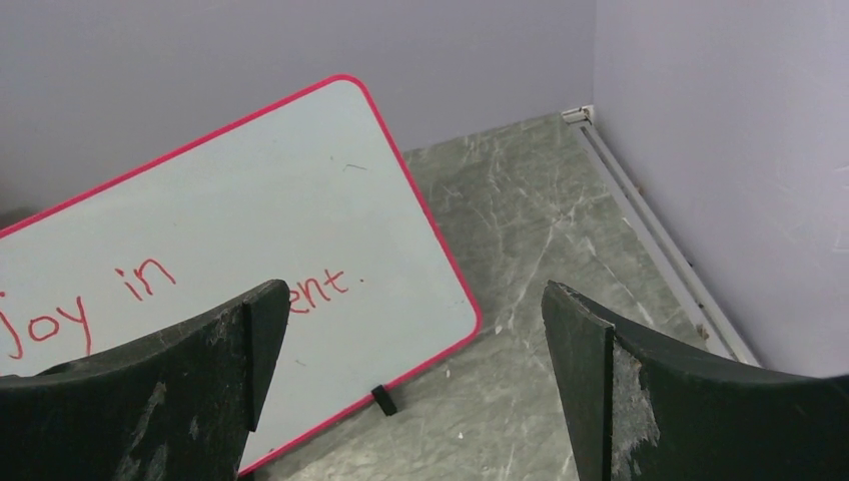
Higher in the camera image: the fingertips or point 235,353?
The fingertips.
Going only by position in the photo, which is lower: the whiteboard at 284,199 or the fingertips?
The fingertips.
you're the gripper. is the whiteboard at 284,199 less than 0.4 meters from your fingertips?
Yes.
